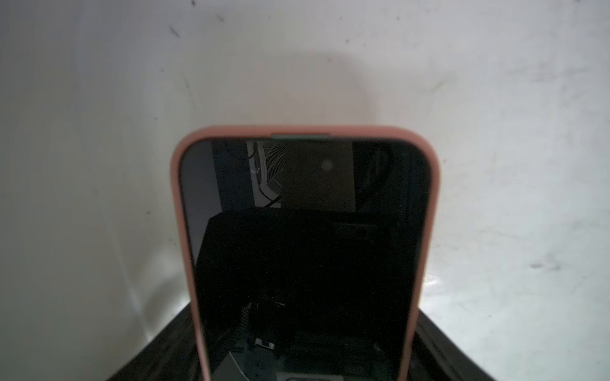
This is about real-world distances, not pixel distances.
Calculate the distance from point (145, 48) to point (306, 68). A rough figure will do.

About 5 cm.

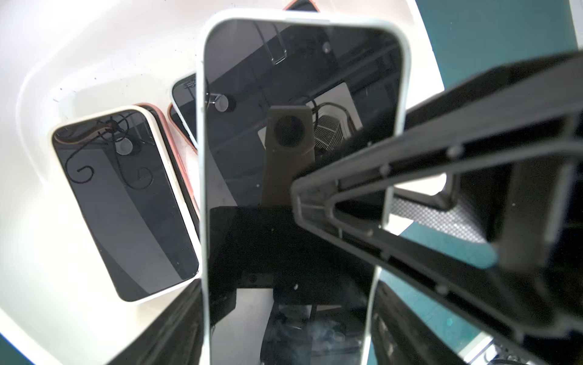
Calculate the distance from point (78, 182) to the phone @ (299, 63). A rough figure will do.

About 19 cm.

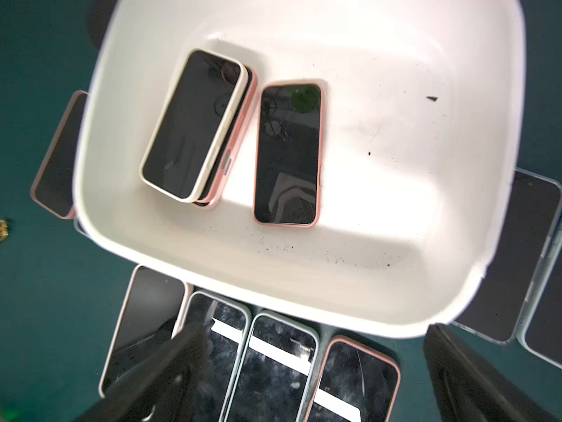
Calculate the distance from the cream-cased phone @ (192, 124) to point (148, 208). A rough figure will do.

About 10 cm.

